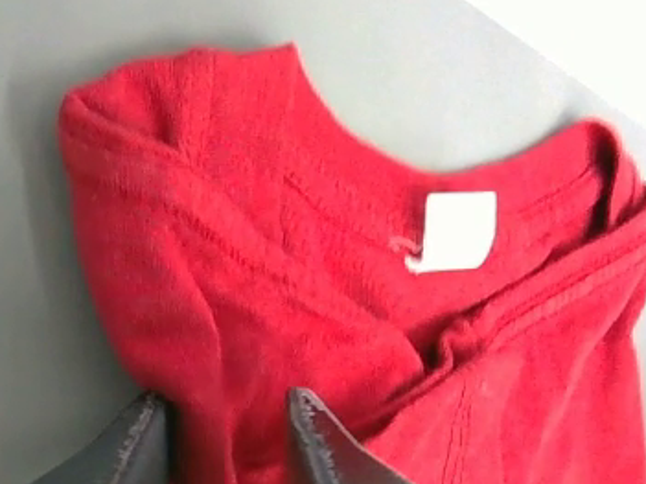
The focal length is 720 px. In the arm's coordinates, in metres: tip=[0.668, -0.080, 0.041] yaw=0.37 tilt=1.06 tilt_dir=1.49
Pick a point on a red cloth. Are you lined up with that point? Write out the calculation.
Red cloth: pixel (240, 221)
Where the gripper would land if it went straight down: (223, 406)
Error right in the picture ≈ 0.001 m
Error up in the picture ≈ 0.038 m
Picture right, in the arm's axes = (cos(yaw), sin(yaw)) = (cos(0.37), sin(0.37)) = (0.932, 0.362)
Picture up, in the arm's axes = (-sin(yaw), cos(yaw)) = (-0.362, 0.932)
Move = error right * picture right + error up * picture up = 0.001 * (0.932, 0.362) + 0.038 * (-0.362, 0.932) = (-0.013, 0.036) m
Target = tip + move = (0.668, -0.080) + (-0.013, 0.036) = (0.655, -0.044) m
Distance to move = sqrt((-0.013)^2 + 0.036^2) = 0.038 m
Lined up (within 0.02 m)? 0.038 >= 0.02, so no
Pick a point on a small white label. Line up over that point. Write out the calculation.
Small white label: pixel (461, 219)
Where the gripper would land if it went straight down: (223, 406)
Error right in the picture ≈ 0.076 m
Error up in the picture ≈ 0.046 m
Picture right, in the arm's axes = (cos(yaw), sin(yaw)) = (cos(0.37), sin(0.37)) = (0.932, 0.362)
Picture up, in the arm's axes = (-sin(yaw), cos(yaw)) = (-0.362, 0.932)
Move = error right * picture right + error up * picture up = 0.076 * (0.932, 0.362) + 0.046 * (-0.362, 0.932) = (0.054, 0.070) m
Target = tip + move = (0.668, -0.080) + (0.054, 0.070) = (0.722, -0.010) m
Distance to move = sqrt(0.054^2 + 0.070^2) = 0.088 m
Lined up before the move (within 0.02 m)? 0.088 >= 0.02, so no
